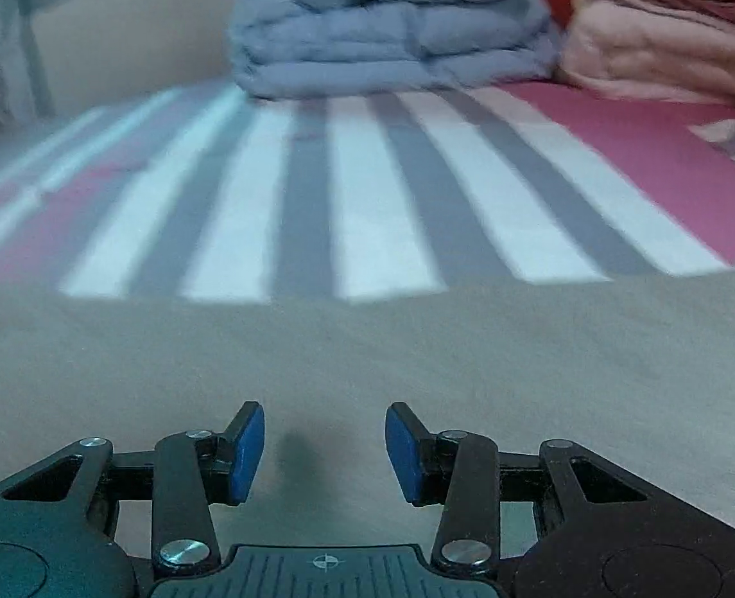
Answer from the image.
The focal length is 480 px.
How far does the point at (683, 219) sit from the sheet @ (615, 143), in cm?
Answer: 16.6
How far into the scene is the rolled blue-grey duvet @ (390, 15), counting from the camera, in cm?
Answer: 64.1
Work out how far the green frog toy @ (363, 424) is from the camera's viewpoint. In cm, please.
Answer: not in view
